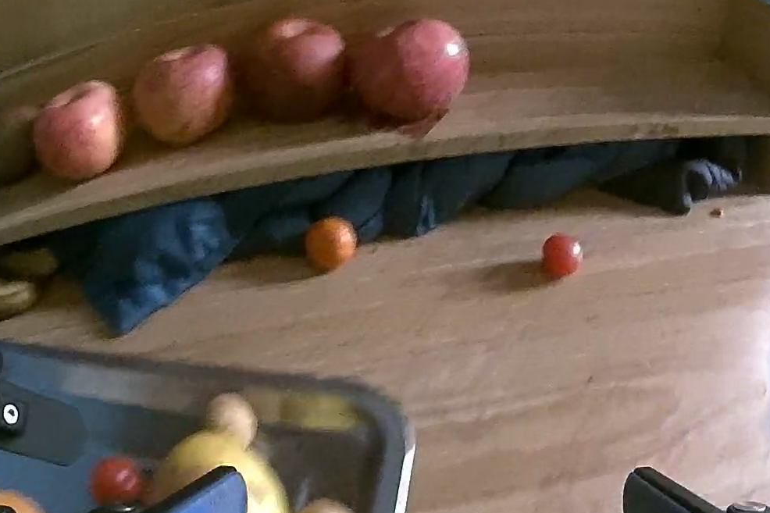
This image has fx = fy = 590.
Prompt: In relation to the small orange near [329, 244], is the dark blue cloth near [155, 261] right or left in the image?
Response: left

Prompt: Based on the photo, is the small orange near [329, 244] narrow enough to grip with fingers that open to 1.4 cm?
Response: No.

